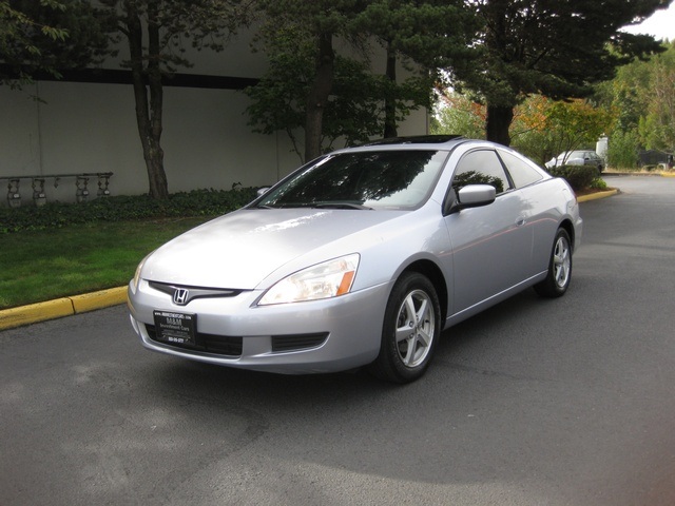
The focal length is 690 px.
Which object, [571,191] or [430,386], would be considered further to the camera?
[571,191]

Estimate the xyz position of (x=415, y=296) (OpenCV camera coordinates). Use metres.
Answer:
(0.51, 0.29, 4.51)

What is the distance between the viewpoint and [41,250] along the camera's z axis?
362 inches

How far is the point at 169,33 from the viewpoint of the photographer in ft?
42.8

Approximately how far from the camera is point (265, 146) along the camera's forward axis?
61.0 feet

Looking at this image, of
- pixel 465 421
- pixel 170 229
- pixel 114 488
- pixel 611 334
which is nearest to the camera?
pixel 114 488

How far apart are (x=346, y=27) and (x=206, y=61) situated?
628 centimetres

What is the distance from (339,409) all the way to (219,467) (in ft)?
2.96

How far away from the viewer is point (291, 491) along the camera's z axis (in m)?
3.18

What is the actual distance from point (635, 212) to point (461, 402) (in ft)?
42.4

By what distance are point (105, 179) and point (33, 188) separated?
1.62 meters

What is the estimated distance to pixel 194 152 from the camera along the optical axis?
17.0 m

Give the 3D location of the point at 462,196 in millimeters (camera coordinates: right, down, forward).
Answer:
(875, -395, 4832)

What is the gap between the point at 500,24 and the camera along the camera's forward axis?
62.3ft

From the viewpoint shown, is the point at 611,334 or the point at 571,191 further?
the point at 571,191

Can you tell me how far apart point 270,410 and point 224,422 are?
29 centimetres

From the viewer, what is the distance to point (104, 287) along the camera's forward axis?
290 inches

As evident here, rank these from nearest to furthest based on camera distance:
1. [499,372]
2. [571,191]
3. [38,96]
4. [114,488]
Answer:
[114,488] < [499,372] < [571,191] < [38,96]

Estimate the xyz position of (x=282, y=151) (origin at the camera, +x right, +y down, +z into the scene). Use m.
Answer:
(-1.52, -2.80, 18.97)

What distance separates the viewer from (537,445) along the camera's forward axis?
11.7 ft

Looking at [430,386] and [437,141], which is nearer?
[430,386]

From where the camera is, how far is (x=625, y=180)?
97.6 ft

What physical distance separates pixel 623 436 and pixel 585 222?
10.7 m
